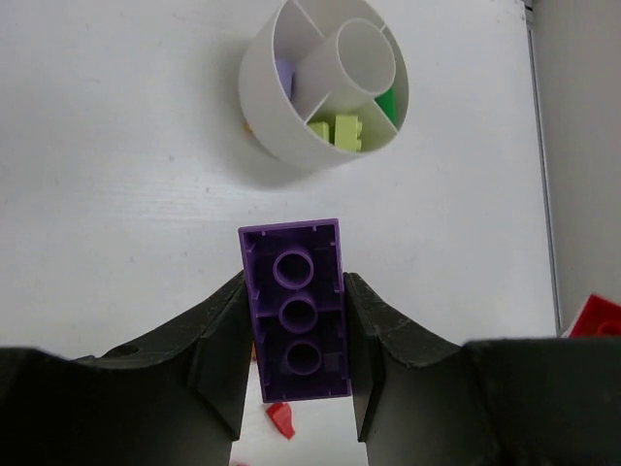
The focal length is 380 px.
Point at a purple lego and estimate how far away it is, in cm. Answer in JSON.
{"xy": [292, 259], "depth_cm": 12.6}
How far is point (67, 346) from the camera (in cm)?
28.1
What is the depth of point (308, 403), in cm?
39.0
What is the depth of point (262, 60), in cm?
29.7
